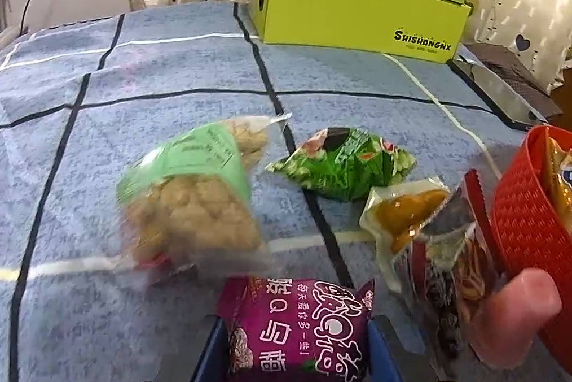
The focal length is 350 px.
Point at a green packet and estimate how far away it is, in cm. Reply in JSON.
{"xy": [343, 161], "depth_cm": 18.4}
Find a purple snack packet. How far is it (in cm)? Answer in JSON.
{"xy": [295, 337], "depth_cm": 11.0}
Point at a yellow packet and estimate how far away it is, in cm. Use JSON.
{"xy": [408, 207], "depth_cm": 18.0}
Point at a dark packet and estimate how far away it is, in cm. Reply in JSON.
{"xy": [447, 274], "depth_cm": 12.6}
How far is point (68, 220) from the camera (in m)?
0.163
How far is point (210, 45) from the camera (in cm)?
32.6
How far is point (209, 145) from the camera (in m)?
0.132
